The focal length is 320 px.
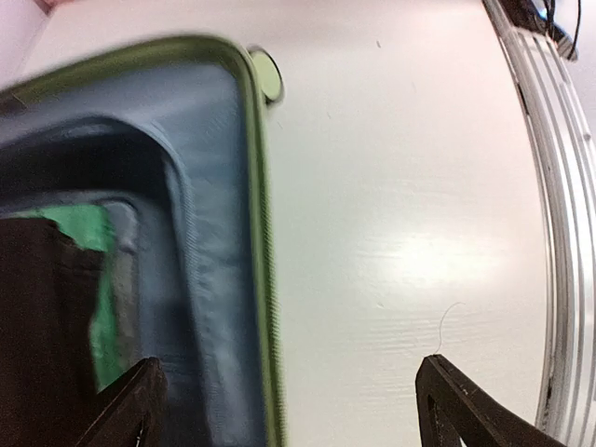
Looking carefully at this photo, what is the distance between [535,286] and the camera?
252 mm

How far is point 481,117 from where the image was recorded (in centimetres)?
30.0

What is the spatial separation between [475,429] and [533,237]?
299 millimetres

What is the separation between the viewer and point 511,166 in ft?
0.935

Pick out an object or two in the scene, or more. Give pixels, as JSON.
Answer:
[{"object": "open luggage", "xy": [200, 279]}]

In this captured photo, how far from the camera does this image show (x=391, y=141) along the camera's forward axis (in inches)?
11.59

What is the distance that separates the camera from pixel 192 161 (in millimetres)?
171

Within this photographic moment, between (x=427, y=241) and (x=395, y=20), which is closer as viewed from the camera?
(x=427, y=241)

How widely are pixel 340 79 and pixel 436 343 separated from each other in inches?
10.95

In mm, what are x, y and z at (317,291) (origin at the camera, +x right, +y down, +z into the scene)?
(24, 62, 262)

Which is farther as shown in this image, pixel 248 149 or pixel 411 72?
pixel 411 72

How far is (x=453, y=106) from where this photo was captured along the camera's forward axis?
304mm

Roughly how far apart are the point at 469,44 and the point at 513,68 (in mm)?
69

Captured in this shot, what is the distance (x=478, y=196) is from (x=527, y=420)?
24.7 cm

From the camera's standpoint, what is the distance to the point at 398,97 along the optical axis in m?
0.307

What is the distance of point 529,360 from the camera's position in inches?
9.19

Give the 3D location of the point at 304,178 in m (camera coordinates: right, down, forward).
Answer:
(0.015, -0.036, 0.287)

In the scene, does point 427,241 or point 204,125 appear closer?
point 204,125
